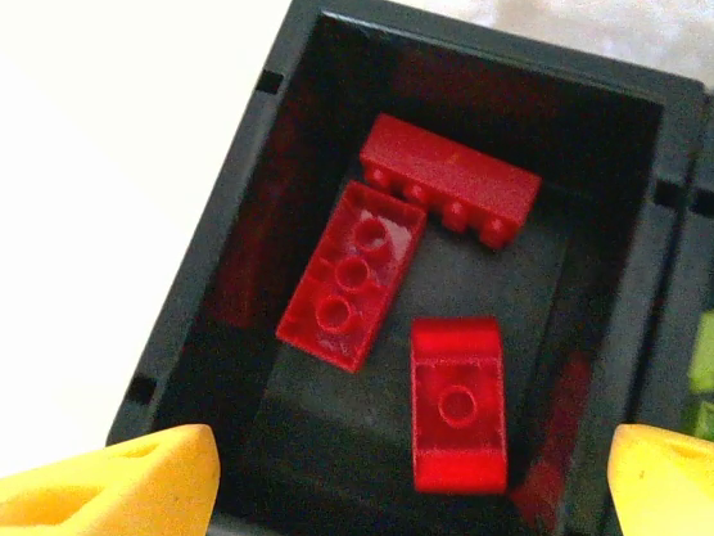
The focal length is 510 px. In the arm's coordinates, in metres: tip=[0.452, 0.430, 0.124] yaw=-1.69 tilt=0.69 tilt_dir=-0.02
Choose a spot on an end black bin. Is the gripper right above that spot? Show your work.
End black bin: at (252, 190)
Going straight down, the gripper lands at: (431, 417)
Error right in the picture ≈ -0.047 m
Error up in the picture ≈ 0.064 m
Picture right, in the arm's axes = (cos(yaw), sin(yaw)) = (cos(-1.69), sin(-1.69)) = (-0.119, -0.993)
Picture up, in the arm's axes = (-sin(yaw), cos(yaw)) = (0.993, -0.119)
Move = error right × picture right + error up × picture up = -0.047 × (-0.119, -0.993) + 0.064 × (0.993, -0.119) = (0.069, 0.039) m
New position = tip + move = (0.452, 0.430) + (0.069, 0.039) = (0.521, 0.469) m
Distance to move = √(0.069² + 0.039²) = 0.079 m
Lined up (within 0.02 m)? 0.079 ≥ 0.02, so no
